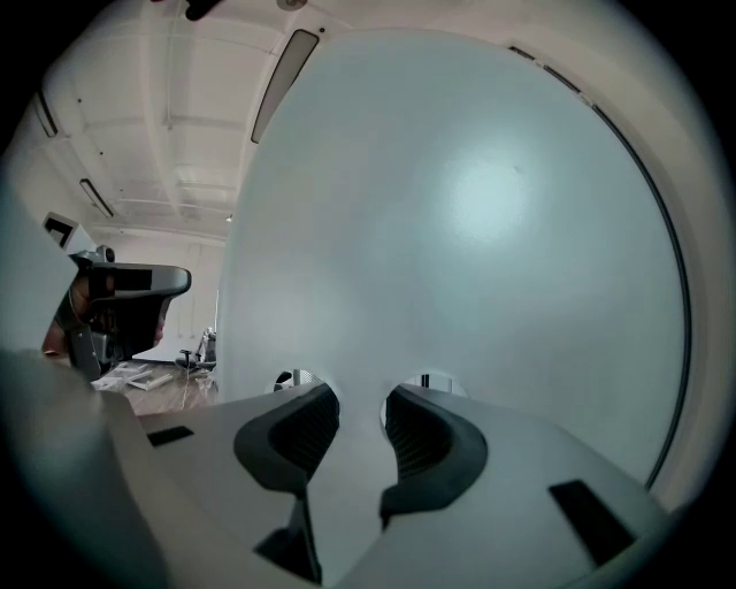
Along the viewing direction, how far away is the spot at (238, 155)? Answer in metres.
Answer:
The camera is 1.941 m from the spot at (238, 155).
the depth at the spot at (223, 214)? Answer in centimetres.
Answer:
Approximately 309.7 cm.
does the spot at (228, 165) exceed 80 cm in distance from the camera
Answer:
yes
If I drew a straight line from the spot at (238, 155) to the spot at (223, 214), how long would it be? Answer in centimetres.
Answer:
About 174.0 cm apart.
